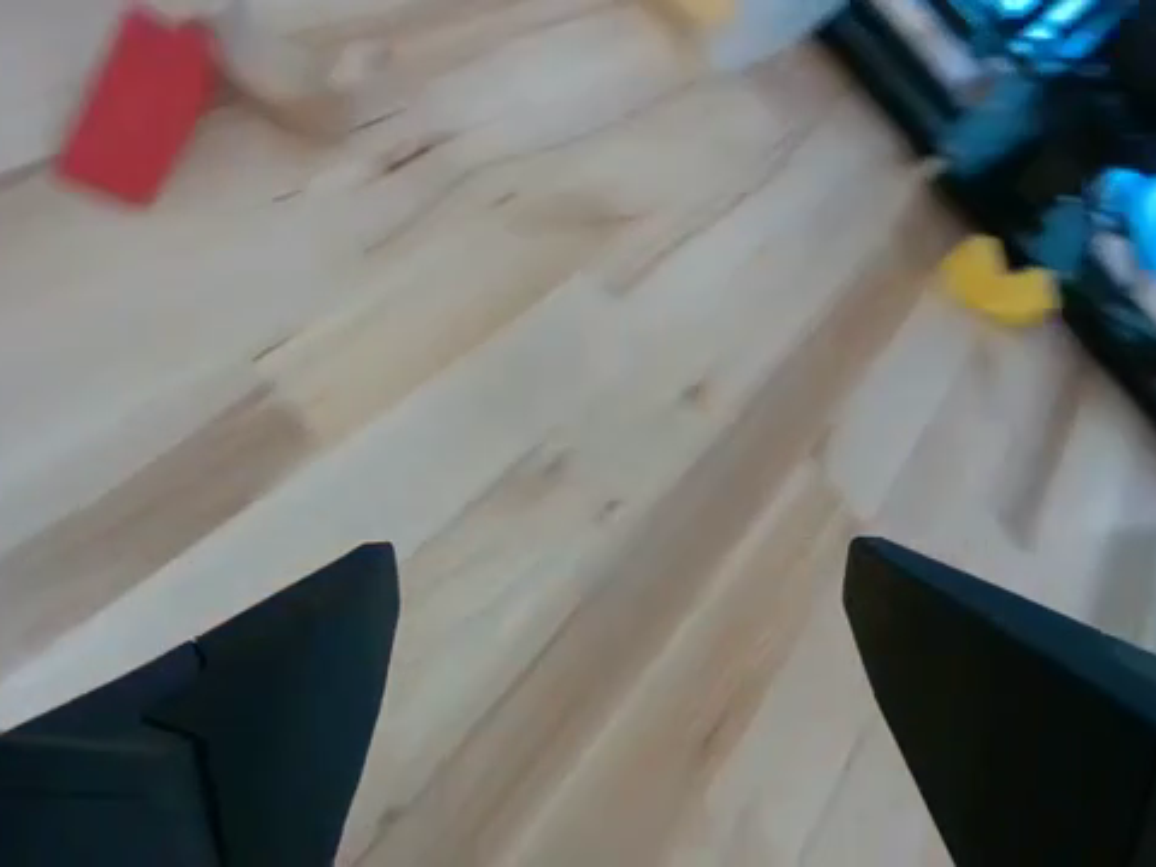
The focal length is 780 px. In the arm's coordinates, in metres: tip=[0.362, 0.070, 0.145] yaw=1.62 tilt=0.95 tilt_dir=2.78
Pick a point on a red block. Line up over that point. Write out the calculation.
Red block: pixel (148, 97)
Spot straight below the gripper: (336, 721)
Gap right in the picture ~ -0.094 m
Gap up in the picture ~ 0.190 m
Picture right, in the arm's axes = (cos(yaw), sin(yaw)) = (cos(1.62), sin(1.62)) = (-0.049, 0.999)
Picture up, in the arm's axes = (-sin(yaw), cos(yaw)) = (-0.999, -0.049)
Move = gap right * picture right + gap up * picture up = -0.094 * (-0.049, 0.999) + 0.190 * (-0.999, -0.049) = (-0.185, -0.103) m
Target = tip + move = (0.362, 0.070) + (-0.185, -0.103) = (0.177, -0.033) m
Length of the move = sqrt((-0.185)**2 + (-0.103)**2) = 0.212 m
Lined up before moving (within 0.02 m)? 0.212 >= 0.02, so no
